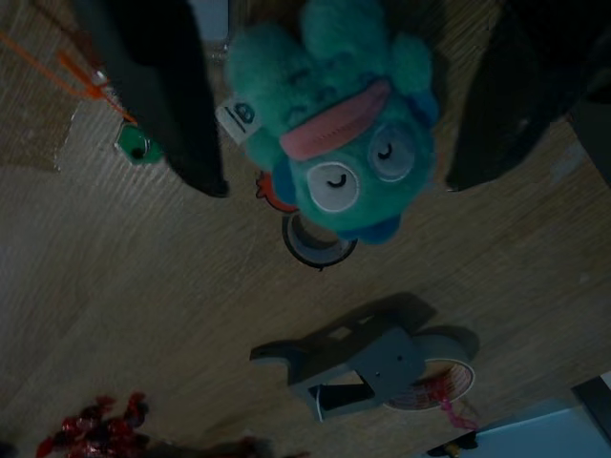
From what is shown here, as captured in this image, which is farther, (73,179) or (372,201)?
(73,179)

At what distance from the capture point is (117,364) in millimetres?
342

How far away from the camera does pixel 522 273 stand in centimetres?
27.6

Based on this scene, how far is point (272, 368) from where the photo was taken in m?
0.348

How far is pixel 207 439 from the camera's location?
1.435ft

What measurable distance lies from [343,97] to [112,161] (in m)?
0.142

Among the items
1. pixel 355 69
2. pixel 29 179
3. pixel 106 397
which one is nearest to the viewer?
pixel 355 69

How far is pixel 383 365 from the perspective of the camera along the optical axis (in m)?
0.282

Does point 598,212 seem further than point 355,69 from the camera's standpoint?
Yes

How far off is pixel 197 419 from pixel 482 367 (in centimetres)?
29.9

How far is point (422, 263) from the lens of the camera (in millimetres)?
267

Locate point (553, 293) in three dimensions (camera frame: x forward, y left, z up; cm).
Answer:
(29.1, -19.3, -4.4)

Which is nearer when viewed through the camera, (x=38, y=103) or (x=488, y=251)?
(x=38, y=103)

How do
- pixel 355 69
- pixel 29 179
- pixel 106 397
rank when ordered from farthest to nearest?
pixel 106 397 > pixel 29 179 > pixel 355 69

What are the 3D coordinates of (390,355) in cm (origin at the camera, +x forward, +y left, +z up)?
(28.0, -6.4, -8.8)

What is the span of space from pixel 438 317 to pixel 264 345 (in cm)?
14.7

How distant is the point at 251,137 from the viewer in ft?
0.580

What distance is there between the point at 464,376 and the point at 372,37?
0.977 ft

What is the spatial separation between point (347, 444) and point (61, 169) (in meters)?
0.412

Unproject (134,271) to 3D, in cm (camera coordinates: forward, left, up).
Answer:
(26.9, 12.2, -2.5)

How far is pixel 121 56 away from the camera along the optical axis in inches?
2.41

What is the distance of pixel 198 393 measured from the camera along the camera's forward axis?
0.375 m

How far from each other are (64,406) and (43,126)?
0.321 metres
